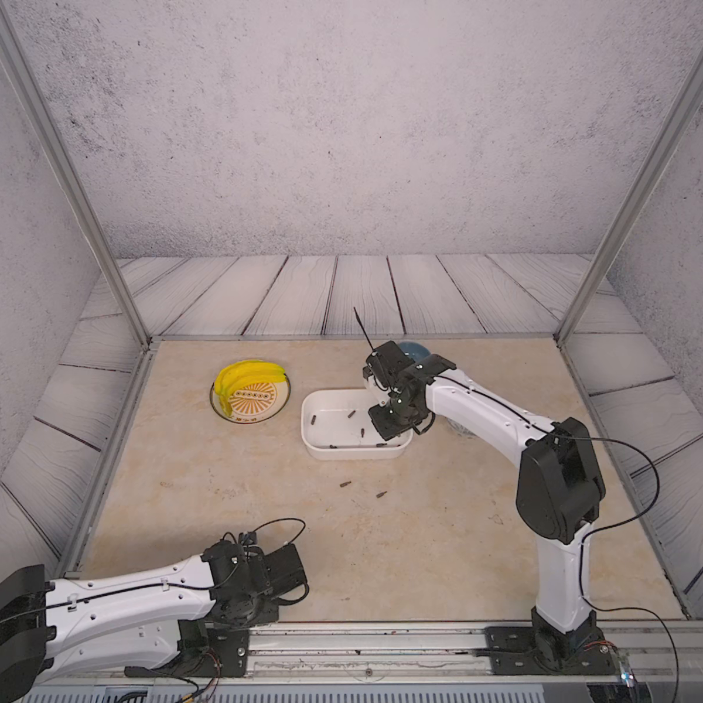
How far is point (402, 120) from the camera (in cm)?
85.4
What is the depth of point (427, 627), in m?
0.78
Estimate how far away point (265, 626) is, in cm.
69.3
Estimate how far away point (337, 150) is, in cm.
89.3
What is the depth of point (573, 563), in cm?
57.2
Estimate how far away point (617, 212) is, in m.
0.98
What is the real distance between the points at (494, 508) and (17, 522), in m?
0.90
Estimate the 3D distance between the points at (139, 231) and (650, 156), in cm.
110.1
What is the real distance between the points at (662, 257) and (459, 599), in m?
0.79
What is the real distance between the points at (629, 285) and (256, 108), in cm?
88.7
